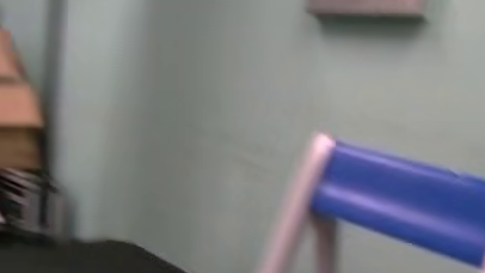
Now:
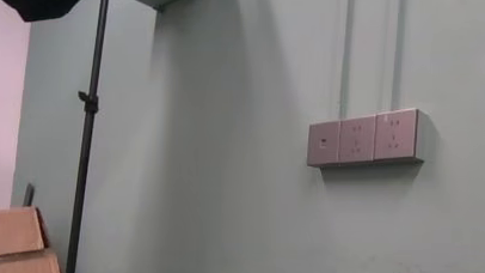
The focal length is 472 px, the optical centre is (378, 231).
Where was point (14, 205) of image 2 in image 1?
out of view
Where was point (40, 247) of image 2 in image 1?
[11, 75]
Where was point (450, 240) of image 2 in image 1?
[444, 106]
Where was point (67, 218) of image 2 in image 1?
[38, 44]
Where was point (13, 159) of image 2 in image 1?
out of view
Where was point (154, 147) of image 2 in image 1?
out of view
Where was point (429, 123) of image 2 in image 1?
out of view
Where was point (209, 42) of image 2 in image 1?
out of view
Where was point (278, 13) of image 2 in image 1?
out of view
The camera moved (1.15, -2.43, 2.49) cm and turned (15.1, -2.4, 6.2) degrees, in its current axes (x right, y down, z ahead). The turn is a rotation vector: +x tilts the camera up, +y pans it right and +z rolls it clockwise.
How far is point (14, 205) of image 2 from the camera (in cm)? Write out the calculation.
In image 1: out of view, so can't triangulate
Depth by eye ≈ 221.6 cm
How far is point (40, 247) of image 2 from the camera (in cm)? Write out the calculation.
In image 1: (11, 75)
Lens distortion: too large to triangulate
Depth by eye ≈ 163.5 cm
